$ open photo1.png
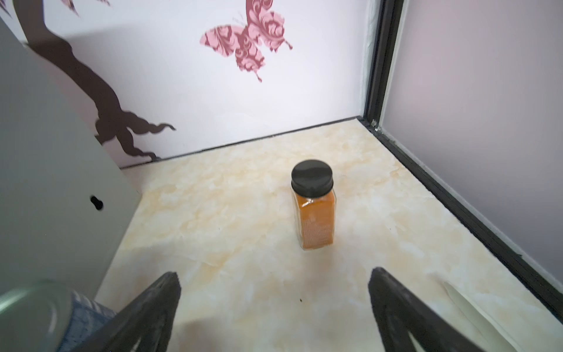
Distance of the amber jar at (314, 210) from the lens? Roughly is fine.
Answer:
around 20 cm
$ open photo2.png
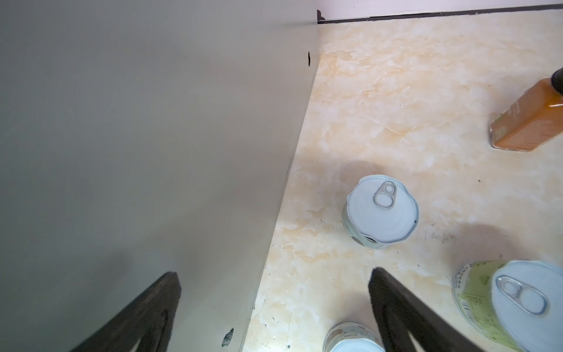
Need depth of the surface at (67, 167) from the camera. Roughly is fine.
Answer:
around 6 cm
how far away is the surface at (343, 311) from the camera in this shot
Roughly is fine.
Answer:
around 25 cm
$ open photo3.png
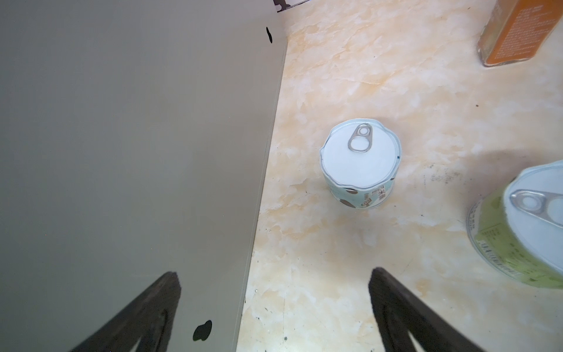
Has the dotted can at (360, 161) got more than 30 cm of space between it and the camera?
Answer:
no
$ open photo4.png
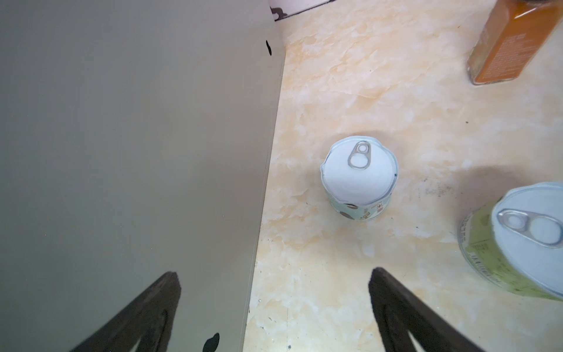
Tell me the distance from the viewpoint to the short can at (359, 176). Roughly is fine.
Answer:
around 20 cm
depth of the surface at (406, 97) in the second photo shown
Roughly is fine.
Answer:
around 34 cm
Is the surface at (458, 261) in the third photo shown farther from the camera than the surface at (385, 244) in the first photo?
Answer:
no
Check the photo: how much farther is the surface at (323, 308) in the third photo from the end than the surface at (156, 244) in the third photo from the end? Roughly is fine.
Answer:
around 15 cm
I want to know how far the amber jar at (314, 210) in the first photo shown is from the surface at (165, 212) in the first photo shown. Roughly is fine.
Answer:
around 27 cm
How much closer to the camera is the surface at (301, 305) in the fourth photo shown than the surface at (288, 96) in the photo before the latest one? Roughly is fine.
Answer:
12 cm
